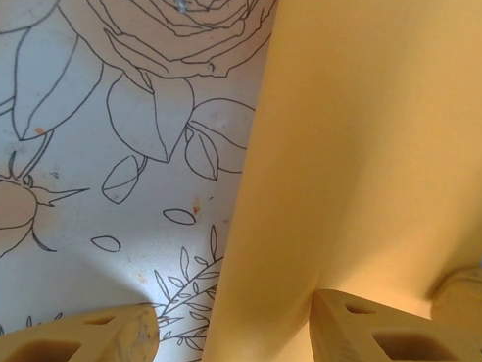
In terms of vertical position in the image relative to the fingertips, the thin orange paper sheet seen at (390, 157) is further up.
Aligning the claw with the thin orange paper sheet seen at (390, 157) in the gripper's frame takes 3.7 cm to the right and 3.6 cm up.
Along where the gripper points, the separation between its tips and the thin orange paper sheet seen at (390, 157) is 1.0 cm.
